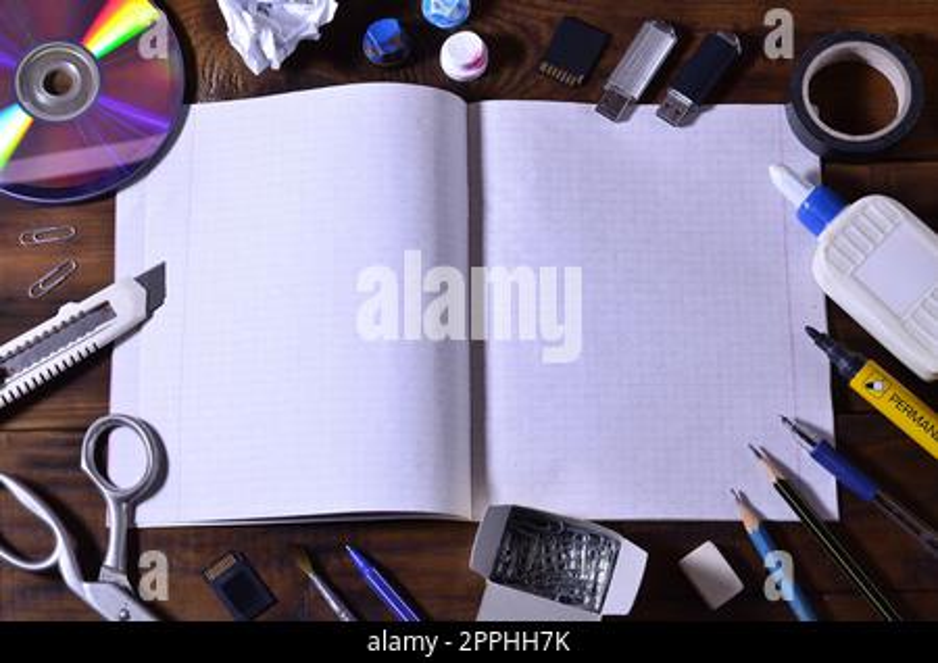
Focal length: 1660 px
<question>How far is the notebook left page @ 299,307 from the notebook right page @ 645,311, in inches?</question>
<answer>About 6.5 inches.</answer>
<question>Give me the depth of the notebook left page @ 299,307. Measure in inches.</question>
<answer>About 30.9 inches.</answer>
<question>How far is the notebook right page @ 645,311 from me, looking through this camera, in inches?</question>
<answer>About 31.4 inches.</answer>
<question>Give the depth of point 171,153 relative to the camera. Measure in inches.</question>
<answer>About 31.9 inches.</answer>
<question>Find the depth of the roll of adhesive tape. Measure in inches.</question>
<answer>About 31.9 inches.</answer>
<question>What is the depth value of point 319,430, in inches?</question>
<answer>About 30.4 inches.</answer>
